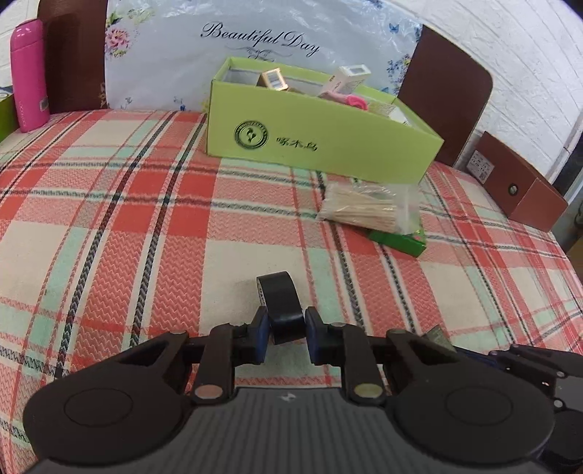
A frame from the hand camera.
which of the point at (96, 126) and the point at (153, 251) does the camera see from farther away Probably the point at (96, 126).
The point at (497, 208) — depth? About 42.4 centimetres from the camera.
Tell me the distance from the camera to the point at (204, 83). It's 34.7 centimetres away.
Which one's nearer, the point at (414, 242) or the point at (476, 245)? I'd say the point at (414, 242).
Work out how far the point at (247, 338) is from the camera's viewpoint. About 10.3 centimetres.
